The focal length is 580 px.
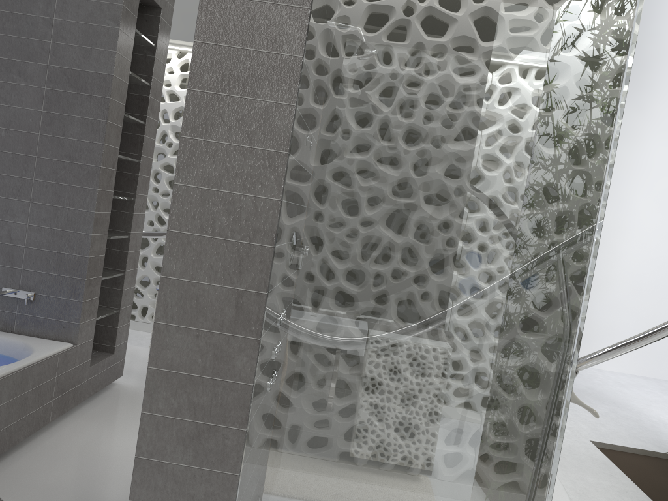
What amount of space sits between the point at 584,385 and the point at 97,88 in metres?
6.50

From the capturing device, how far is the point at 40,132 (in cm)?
337

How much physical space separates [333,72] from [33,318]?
106 inches

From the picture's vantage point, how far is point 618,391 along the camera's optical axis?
7228 millimetres

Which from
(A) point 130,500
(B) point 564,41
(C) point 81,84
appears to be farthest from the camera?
(C) point 81,84

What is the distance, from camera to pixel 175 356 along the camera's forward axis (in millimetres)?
1659

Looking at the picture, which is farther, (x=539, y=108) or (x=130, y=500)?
(x=130, y=500)

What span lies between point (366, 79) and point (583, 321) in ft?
2.95

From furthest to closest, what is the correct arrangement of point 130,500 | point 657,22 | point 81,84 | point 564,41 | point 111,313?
1. point 657,22
2. point 111,313
3. point 81,84
4. point 130,500
5. point 564,41

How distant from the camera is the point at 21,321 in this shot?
343 cm

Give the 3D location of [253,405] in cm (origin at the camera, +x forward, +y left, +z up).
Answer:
(166, 23, -44)

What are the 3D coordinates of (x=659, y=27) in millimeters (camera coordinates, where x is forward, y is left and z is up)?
(8207, -4622, 3170)

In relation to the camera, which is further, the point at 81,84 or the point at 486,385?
the point at 81,84

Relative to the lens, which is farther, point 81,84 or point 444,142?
point 81,84

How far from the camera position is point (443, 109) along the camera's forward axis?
159 cm

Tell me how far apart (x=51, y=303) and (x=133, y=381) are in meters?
1.11

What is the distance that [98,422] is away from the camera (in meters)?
3.48

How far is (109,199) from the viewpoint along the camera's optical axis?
3550 millimetres

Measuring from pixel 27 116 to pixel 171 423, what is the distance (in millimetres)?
2504

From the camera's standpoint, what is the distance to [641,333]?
8.64 feet

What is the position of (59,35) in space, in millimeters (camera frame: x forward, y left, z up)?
(3337, 1582, 1240)

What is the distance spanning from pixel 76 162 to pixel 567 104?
9.16 feet

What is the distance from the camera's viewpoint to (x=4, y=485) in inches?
104
